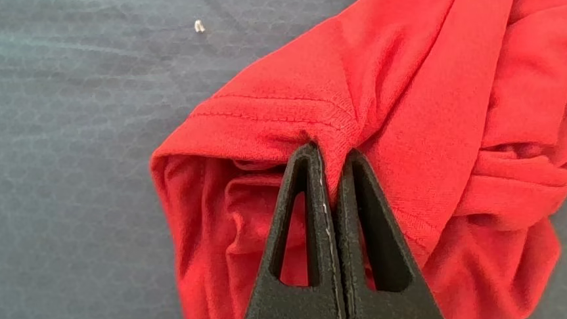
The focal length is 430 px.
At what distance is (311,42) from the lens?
161 millimetres

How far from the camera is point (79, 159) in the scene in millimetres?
192

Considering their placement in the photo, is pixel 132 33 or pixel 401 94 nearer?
pixel 401 94

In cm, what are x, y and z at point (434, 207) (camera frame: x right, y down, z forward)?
(4.8, 1.5, 13.5)

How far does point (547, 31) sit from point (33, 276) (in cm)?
21.8

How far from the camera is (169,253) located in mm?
177

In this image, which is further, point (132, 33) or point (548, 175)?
point (132, 33)

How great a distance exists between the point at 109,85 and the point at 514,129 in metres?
0.18

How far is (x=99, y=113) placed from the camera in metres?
0.20

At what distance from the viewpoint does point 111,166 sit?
191 millimetres

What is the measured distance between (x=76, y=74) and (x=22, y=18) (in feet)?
0.16

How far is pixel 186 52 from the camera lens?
0.702 ft

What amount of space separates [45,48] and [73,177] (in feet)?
0.24

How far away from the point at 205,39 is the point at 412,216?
0.14 meters

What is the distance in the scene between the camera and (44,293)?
0.17m

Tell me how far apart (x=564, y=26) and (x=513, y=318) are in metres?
0.10

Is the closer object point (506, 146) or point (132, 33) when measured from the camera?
point (506, 146)

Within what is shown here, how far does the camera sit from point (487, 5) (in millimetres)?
152

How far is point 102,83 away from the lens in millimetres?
207

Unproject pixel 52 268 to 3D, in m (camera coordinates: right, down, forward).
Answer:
(-0.095, 0.045, 0.174)

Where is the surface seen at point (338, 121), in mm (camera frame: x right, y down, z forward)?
(18, -12, 137)
